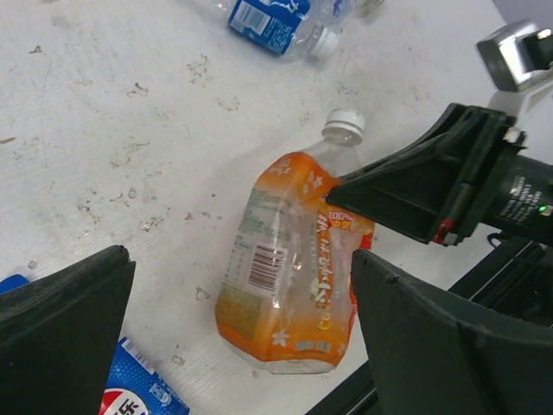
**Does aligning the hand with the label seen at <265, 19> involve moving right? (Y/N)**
Y

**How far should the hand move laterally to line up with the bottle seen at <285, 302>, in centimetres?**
Around 2.7 cm right.

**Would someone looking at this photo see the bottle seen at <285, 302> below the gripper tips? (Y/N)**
Y.

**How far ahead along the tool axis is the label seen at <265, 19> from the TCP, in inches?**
It's 12.2 in.

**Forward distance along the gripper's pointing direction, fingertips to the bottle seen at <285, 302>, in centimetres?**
2.9 cm along the approach axis.

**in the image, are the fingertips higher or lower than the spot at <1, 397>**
In the image, the fingertips appear higher than the spot at <1, 397>.

